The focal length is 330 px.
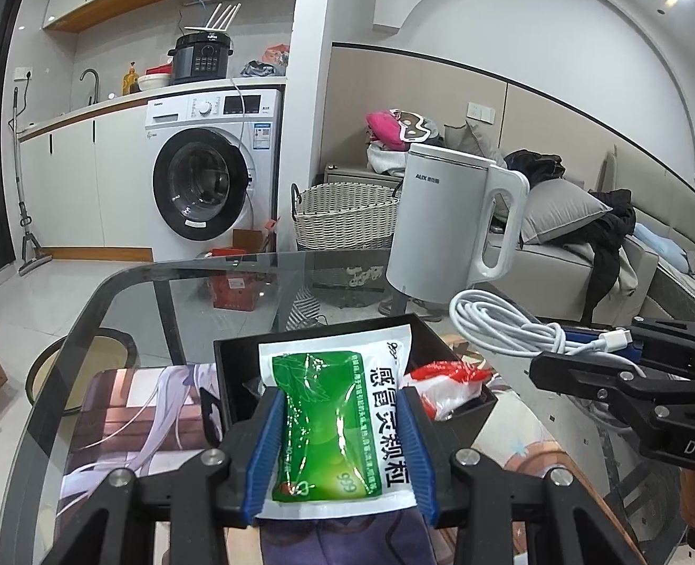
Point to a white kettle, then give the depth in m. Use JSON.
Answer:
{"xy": [450, 230], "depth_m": 0.431}

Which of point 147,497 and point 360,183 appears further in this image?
point 360,183

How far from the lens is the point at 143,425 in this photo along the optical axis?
21.7 centimetres

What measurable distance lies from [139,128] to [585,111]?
2.61 m

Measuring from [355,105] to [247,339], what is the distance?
1717 millimetres

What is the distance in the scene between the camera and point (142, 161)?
1.23 m

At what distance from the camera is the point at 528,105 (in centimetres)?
154.7

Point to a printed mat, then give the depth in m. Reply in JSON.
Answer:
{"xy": [144, 436], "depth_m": 0.208}

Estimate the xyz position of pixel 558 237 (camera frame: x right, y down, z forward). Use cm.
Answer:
(96.1, -22.5, 124.5)

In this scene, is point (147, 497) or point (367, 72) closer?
point (147, 497)

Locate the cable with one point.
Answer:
[497, 325]

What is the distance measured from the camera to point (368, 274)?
1.812ft

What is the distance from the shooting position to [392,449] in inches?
4.24

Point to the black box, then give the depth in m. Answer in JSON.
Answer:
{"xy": [239, 377], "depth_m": 0.240}

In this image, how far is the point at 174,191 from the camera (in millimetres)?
1225

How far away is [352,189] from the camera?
134.8 centimetres

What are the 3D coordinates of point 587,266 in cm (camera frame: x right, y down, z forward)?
(108.3, -9.8, 117.6)

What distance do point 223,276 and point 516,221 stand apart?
45.6 cm

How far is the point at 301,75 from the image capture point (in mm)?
1094

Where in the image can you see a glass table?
[160,298]

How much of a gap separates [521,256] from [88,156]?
2.12 meters

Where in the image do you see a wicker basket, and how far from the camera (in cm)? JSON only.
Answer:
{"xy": [339, 219], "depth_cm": 106.4}

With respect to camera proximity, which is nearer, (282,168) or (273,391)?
(273,391)
